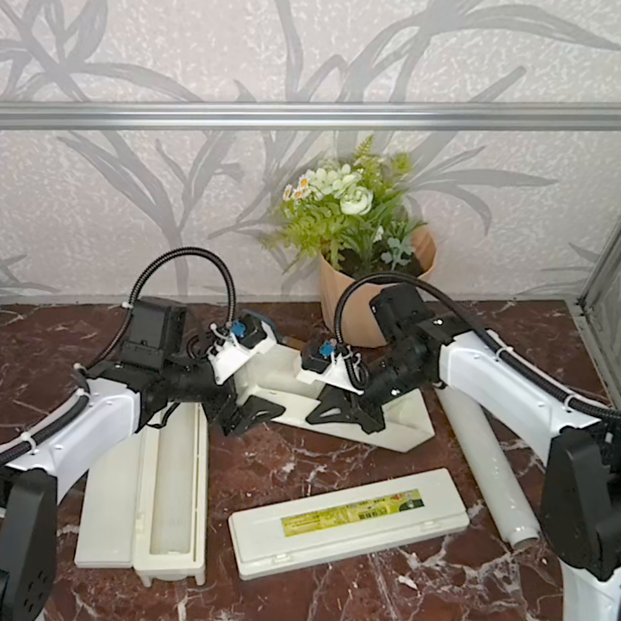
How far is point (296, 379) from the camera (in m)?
0.799
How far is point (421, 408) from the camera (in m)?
1.013
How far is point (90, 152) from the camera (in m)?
1.026
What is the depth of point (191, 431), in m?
0.955
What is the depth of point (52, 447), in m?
0.547
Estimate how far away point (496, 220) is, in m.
1.147
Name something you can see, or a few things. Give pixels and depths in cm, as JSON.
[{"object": "right cream dispenser lid", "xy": [375, 516], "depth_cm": 91.5}, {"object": "green artificial plant", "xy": [361, 210], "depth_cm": 93.8}]
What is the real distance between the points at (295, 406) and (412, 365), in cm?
18.9
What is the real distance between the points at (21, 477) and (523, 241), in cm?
100.3
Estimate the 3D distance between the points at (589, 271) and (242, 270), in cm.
66.8
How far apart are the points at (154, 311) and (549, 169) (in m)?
0.737
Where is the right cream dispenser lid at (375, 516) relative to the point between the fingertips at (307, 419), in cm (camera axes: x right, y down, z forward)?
10.0, 14.2, 2.5
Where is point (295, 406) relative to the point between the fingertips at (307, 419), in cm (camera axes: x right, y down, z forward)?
-1.9, -2.2, -3.2
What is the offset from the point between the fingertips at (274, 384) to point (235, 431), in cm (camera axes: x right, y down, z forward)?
-5.1, 5.6, -7.2
